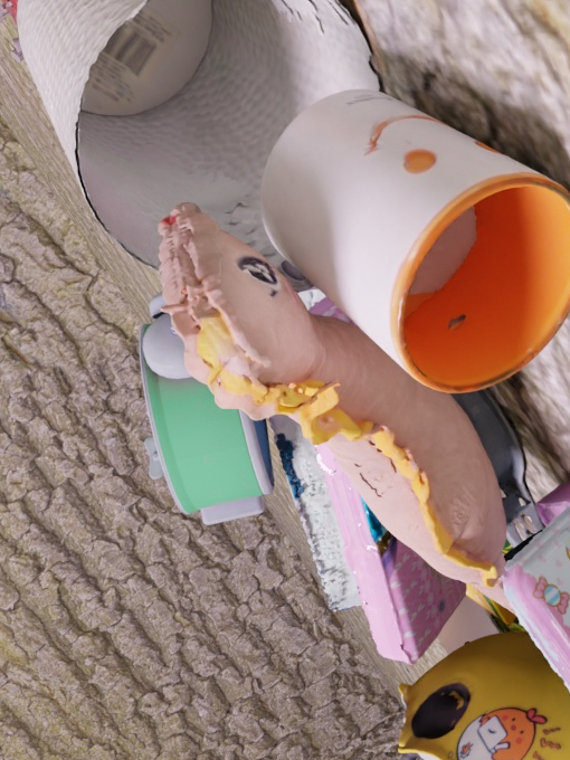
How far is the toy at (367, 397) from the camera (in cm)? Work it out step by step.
Endpoints: (173, 209), (508, 606)
True span ≈ 22.8 cm
Span in the image = √((508 - 173)² + (606 - 209)²) = 519 px
Focal length ≈ 1030 px
Depth = focal length × true span / span in the image = 1030 × 22.8 / 519 = 45.2 cm
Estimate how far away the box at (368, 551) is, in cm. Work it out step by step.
Endpoints: (270, 420), (461, 606)
True span ≈ 16.4 cm
Span in the image = √((461 - 270)² + (606 - 420)²) = 267 px
Depth = focal length × true span / span in the image = 1030 × 16.4 / 267 = 63.3 cm
